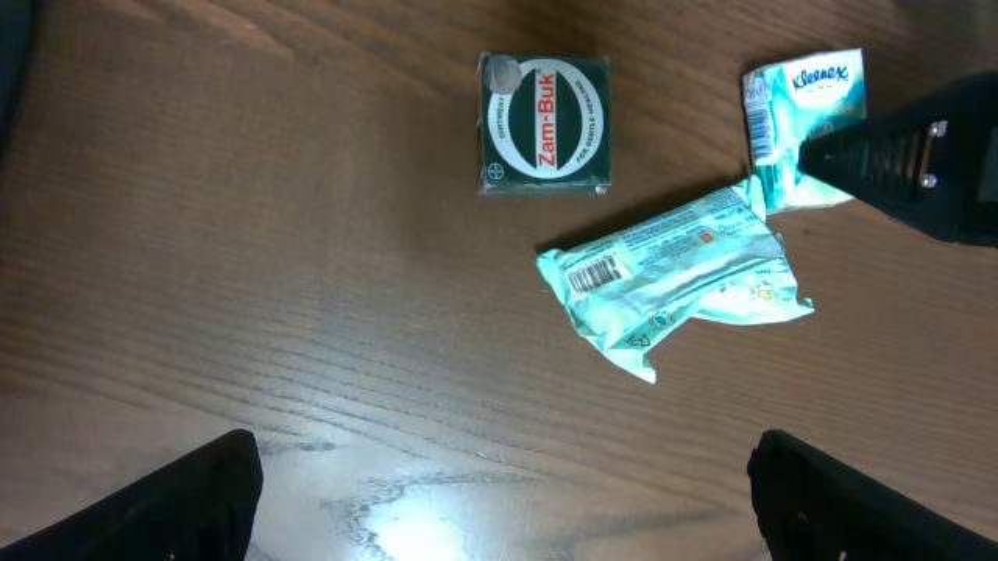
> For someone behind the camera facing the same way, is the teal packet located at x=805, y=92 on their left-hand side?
no
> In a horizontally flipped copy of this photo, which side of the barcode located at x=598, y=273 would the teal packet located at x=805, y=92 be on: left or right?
left
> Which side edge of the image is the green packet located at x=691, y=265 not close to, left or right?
left
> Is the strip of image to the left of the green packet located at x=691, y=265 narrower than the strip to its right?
no
